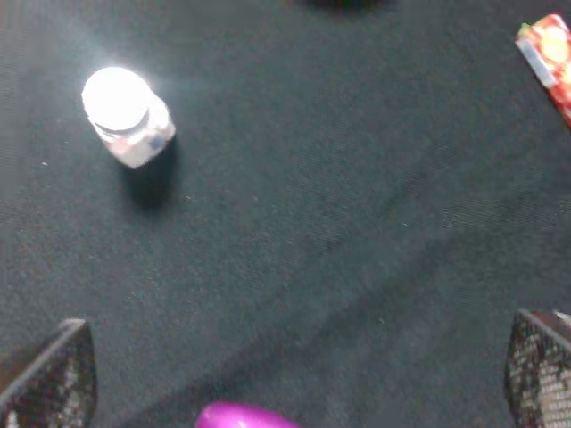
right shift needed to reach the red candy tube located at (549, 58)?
yep
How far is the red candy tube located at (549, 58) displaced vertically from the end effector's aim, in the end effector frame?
To line the gripper up with the red candy tube located at (549, 58) in its own frame, it must move 1.0 in up.
